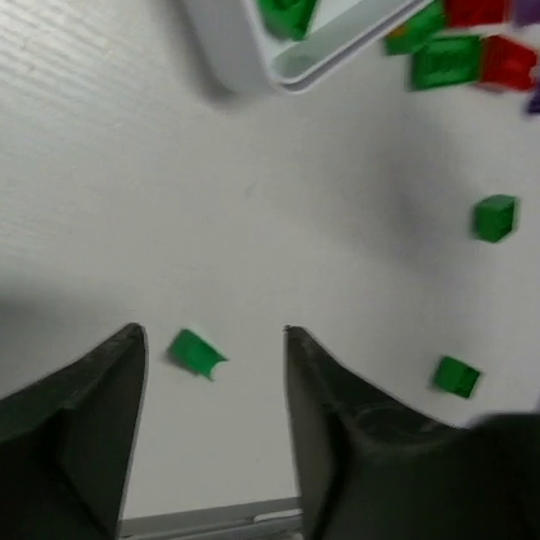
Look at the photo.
Suppose the image is mirrored top-to-bottom; is the green lego at column 493, row 214 then positioned higher in it than the green brick at column 457, row 377?
=> no
To close the horizontal gap between the green brick at column 457, row 377 and the gripper by moving only the green brick at column 457, row 377, should it be shifted right or left?
=> left
